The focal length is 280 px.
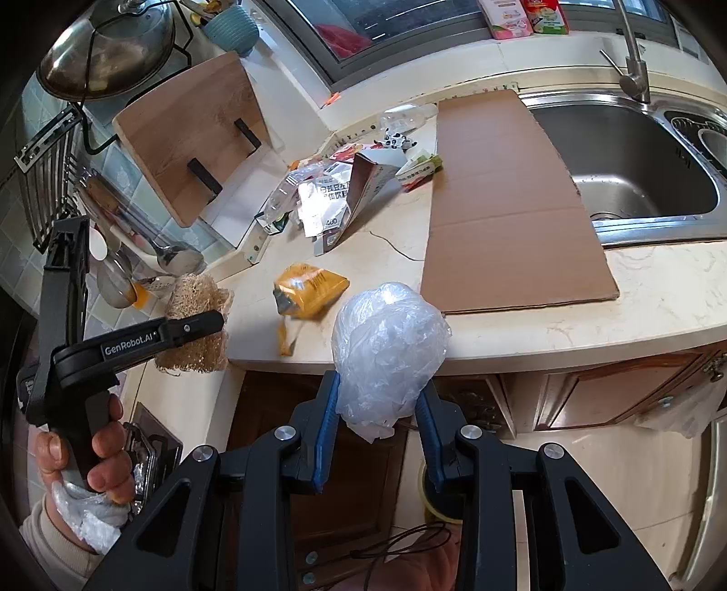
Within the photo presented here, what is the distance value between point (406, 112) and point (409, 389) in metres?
0.527

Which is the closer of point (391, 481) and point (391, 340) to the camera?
point (391, 340)

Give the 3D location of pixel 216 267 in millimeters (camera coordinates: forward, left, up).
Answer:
(505, 321, 85)

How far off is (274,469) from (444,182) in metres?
0.340

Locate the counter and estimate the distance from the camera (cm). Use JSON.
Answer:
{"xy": [545, 332], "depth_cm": 18.0}

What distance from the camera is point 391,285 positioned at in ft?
0.429

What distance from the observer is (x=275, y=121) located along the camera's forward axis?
0.484m

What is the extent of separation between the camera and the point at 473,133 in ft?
1.143

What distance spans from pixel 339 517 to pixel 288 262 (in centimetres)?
63.6

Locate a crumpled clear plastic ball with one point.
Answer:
(386,350)

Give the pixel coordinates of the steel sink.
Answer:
[636, 173]

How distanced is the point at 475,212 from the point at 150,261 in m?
0.611

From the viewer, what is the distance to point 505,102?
0.368 m

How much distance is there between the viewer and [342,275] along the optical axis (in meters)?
0.326

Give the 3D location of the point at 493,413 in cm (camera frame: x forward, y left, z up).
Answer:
(38.0, -18.0, -15.5)

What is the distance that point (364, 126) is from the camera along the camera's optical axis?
1.845 ft

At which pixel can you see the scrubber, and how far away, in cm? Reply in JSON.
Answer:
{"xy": [191, 297], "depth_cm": 20.5}

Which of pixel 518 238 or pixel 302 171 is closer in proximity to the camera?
pixel 518 238

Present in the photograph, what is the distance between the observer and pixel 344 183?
0.383m

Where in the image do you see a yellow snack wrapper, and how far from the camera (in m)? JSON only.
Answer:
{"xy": [309, 291], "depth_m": 0.284}

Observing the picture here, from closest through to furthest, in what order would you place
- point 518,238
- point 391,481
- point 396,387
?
1. point 396,387
2. point 518,238
3. point 391,481

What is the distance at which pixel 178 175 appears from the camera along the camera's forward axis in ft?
1.031
